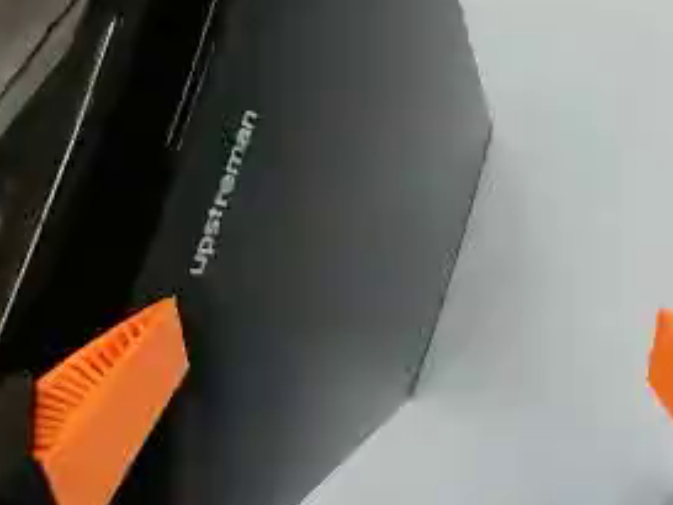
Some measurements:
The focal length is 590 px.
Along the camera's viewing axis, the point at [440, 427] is 91.1 cm out.
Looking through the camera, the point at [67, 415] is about 14.3 cm away.
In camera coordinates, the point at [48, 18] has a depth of 36.8 cm.
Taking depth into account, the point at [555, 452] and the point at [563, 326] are 18.1 cm apart.
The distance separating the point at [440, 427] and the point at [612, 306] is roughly 31.8 cm.
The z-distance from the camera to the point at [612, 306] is 84.6 cm.
